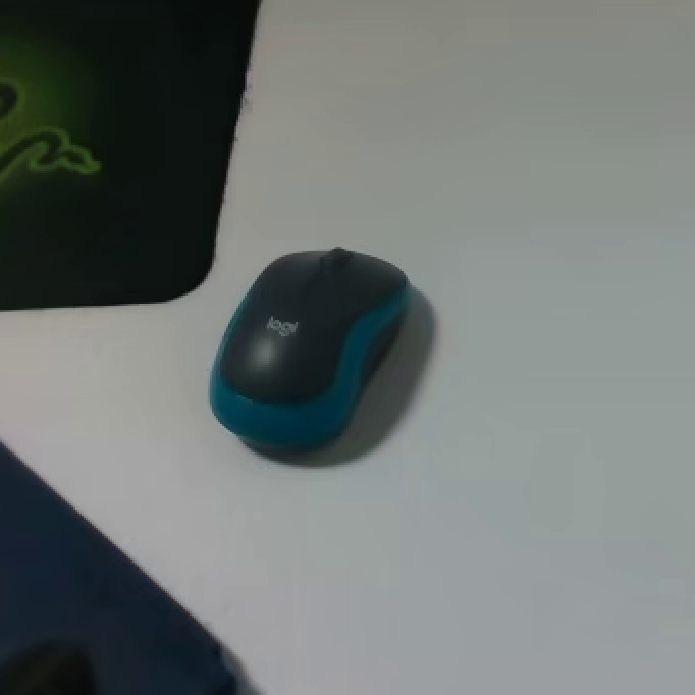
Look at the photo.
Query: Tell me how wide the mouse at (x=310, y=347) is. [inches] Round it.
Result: About 2 in, judging by the image.
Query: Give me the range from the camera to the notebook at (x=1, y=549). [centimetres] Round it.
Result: The depth is 42 cm.
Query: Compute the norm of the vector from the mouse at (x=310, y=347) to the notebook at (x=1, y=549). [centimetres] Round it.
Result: approx 12 cm
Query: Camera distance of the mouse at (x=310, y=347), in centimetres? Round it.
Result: I'd say 43 cm.
